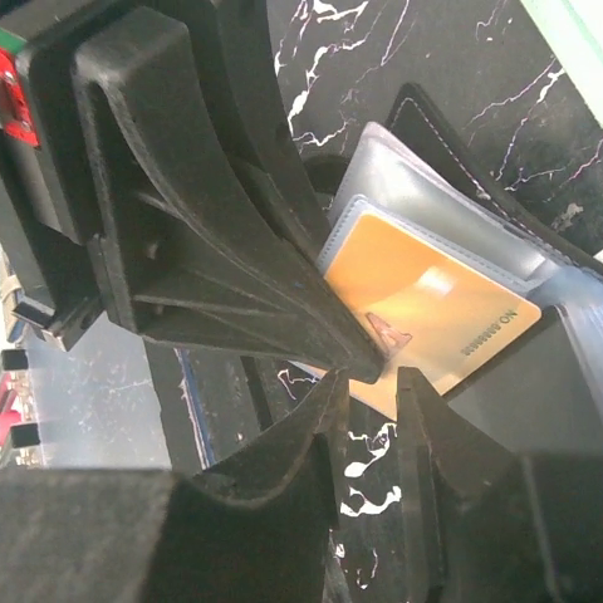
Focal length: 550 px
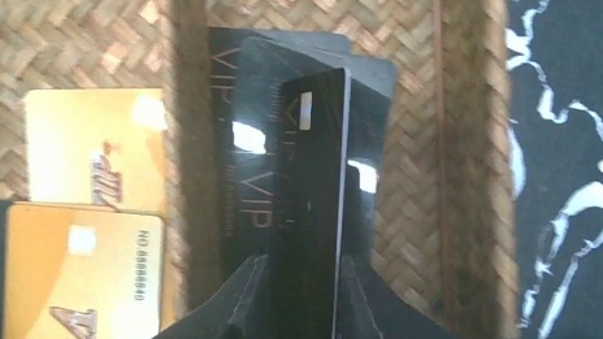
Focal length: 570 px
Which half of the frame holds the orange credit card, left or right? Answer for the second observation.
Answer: left
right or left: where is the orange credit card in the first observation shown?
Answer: right
